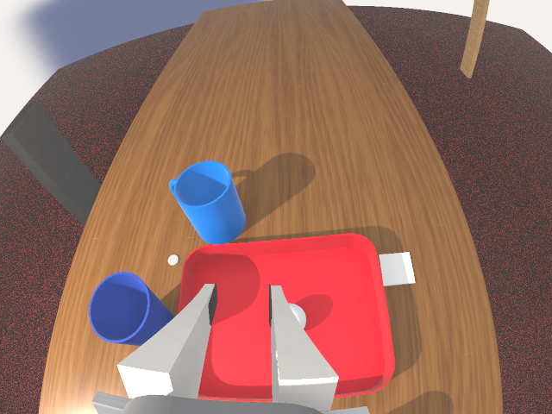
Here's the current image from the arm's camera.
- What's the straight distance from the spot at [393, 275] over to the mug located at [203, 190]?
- 12.4 inches
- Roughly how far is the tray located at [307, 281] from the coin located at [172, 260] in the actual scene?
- 8.4 inches
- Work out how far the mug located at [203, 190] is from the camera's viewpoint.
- 17.7 inches
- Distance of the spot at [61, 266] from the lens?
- 59.0 inches
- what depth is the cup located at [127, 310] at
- 13.8 inches
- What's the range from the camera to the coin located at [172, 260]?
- 17.0 inches
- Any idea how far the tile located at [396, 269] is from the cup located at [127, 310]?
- 15.2 inches
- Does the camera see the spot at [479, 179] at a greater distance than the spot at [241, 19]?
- Yes
